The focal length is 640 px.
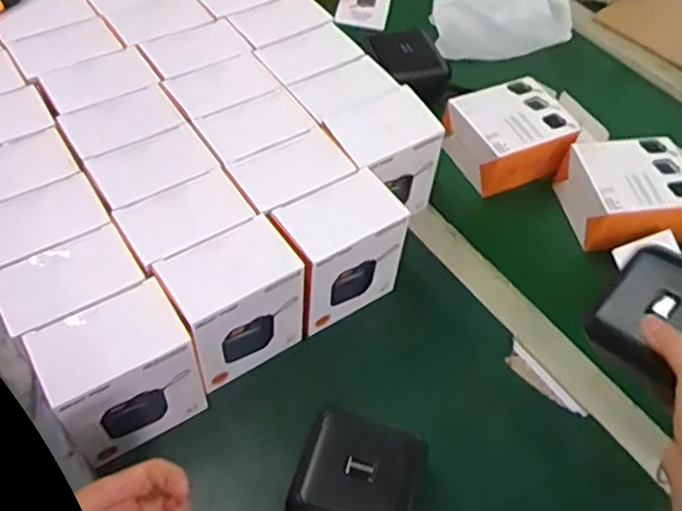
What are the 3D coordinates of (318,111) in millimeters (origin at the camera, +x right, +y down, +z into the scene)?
(-21, -134, 592)

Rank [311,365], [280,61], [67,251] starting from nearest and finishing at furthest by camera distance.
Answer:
[67,251] < [311,365] < [280,61]

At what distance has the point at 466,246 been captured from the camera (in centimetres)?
65.7

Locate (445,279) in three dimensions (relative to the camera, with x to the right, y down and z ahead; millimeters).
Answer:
(102, 23, 623)

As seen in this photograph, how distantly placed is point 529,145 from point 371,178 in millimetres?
214

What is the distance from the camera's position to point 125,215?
506 mm

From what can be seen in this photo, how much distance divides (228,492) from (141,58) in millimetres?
417

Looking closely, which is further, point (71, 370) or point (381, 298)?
point (381, 298)

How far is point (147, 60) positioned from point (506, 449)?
0.49 meters

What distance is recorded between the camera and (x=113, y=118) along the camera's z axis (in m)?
0.57

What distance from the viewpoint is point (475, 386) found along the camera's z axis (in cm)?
55.6

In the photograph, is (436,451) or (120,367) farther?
(436,451)

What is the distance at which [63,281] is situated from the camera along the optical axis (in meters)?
0.46

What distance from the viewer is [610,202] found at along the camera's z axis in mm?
630

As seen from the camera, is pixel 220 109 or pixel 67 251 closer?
pixel 67 251

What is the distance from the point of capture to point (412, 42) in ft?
2.50

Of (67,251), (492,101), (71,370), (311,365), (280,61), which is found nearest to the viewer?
(71,370)

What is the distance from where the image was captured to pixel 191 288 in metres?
0.47

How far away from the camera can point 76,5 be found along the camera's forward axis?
0.67 meters

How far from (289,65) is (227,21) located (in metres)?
0.10

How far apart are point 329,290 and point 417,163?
0.15m

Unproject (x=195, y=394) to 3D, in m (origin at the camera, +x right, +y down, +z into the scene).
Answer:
(-0.115, 0.110, 0.506)

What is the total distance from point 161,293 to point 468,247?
326 mm
